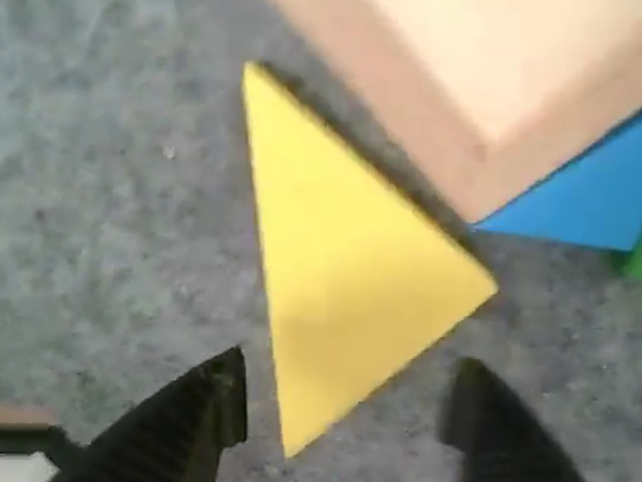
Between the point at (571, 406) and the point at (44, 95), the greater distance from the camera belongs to the point at (571, 406).
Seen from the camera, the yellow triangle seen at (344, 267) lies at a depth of 0.127 metres.
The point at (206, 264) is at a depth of 0.137 metres.
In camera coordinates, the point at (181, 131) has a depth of 0.124 metres.
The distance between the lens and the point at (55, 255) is 0.136 metres.
